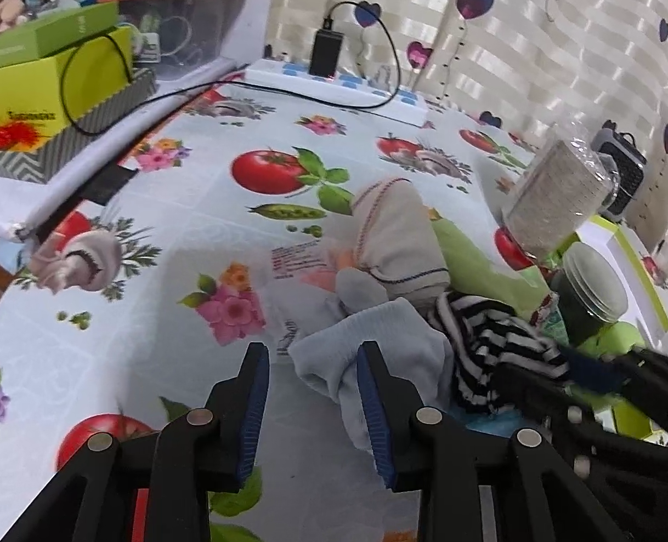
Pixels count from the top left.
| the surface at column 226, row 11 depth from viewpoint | 17.4 in |
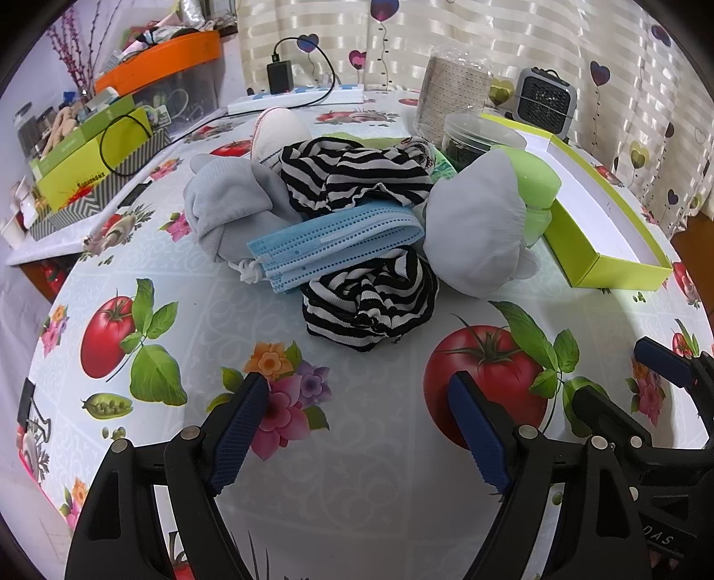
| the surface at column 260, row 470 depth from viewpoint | 3.8 in |
